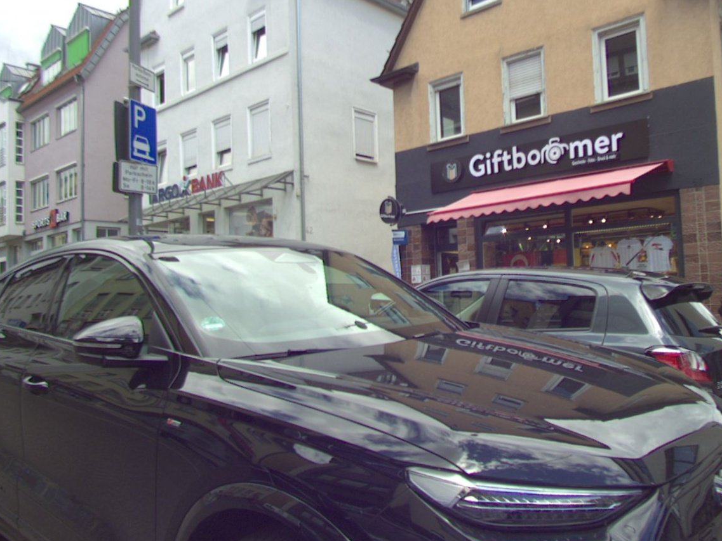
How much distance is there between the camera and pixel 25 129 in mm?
33521

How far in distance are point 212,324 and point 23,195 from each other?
33538mm

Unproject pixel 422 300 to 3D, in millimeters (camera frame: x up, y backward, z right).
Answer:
(-153, -3258, 319)

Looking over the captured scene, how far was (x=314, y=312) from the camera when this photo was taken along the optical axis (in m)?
4.01

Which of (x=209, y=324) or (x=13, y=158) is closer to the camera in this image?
(x=209, y=324)

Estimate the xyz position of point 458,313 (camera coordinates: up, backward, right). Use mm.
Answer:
(-212, -3210, 498)

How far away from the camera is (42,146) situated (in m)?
31.9

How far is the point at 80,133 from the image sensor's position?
28.6 m

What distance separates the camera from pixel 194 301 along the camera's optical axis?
4549 mm

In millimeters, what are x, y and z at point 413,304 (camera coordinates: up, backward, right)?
(-173, -3300, 272)

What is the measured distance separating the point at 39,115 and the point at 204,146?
15.6 m

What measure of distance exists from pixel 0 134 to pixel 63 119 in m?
6.35

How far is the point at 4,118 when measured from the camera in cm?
3341

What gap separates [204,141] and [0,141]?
1891 centimetres

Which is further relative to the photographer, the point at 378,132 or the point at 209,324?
the point at 378,132

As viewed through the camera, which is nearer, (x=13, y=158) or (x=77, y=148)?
(x=77, y=148)

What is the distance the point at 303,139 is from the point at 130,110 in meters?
12.0

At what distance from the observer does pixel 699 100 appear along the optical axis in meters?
10.7

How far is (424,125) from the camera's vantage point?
14940 millimetres

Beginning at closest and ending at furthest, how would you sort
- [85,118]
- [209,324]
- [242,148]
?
1. [209,324]
2. [242,148]
3. [85,118]

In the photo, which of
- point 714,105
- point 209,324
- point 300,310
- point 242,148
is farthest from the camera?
point 242,148

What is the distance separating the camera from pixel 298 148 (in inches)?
722

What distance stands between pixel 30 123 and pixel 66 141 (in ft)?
16.5
